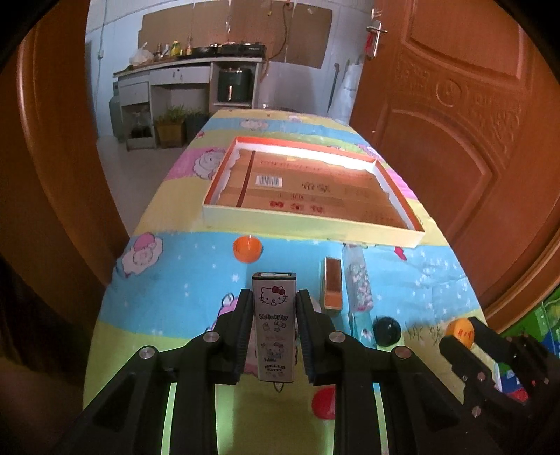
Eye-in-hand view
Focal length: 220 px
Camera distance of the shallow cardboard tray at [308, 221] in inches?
9.6
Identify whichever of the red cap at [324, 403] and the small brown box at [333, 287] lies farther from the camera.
small brown box
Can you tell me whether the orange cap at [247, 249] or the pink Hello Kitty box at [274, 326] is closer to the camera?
pink Hello Kitty box
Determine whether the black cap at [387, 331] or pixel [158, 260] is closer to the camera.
black cap at [387, 331]
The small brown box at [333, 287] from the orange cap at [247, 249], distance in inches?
3.8
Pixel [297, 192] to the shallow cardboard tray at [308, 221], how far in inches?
3.7
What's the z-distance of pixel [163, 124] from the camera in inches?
54.7
